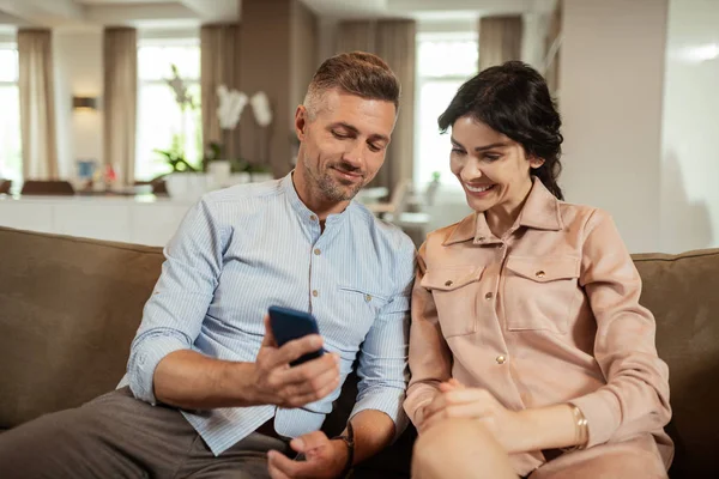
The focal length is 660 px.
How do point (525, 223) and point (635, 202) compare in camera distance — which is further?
point (635, 202)

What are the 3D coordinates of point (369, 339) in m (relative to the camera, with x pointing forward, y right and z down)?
(1.52, 0.02, 0.23)

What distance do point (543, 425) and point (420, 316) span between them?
1.37 ft

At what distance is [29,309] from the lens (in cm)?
174

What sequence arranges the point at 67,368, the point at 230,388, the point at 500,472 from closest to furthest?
the point at 500,472, the point at 230,388, the point at 67,368

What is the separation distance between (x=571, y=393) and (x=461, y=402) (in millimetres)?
307

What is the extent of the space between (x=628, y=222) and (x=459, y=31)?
19.5ft

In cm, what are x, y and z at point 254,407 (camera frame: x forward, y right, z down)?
(135, -21, 34)

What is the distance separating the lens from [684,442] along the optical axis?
56.0 inches

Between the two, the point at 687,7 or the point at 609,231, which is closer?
the point at 609,231

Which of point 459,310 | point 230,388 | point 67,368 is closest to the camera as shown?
point 230,388

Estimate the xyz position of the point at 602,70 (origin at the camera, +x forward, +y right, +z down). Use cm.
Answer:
(385, 141, -99)

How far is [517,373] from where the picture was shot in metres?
1.30

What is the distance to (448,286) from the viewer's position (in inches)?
54.6

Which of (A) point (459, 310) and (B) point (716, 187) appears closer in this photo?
(A) point (459, 310)

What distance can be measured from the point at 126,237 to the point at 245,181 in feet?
4.71

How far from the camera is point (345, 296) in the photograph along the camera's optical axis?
4.83 feet

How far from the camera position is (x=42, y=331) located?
67.8 inches

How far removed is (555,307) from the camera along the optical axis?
1304 millimetres

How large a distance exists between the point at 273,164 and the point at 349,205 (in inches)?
273

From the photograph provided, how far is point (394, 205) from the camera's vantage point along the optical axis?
6742mm

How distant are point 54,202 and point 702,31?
354 cm

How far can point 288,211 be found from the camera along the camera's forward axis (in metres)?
1.51
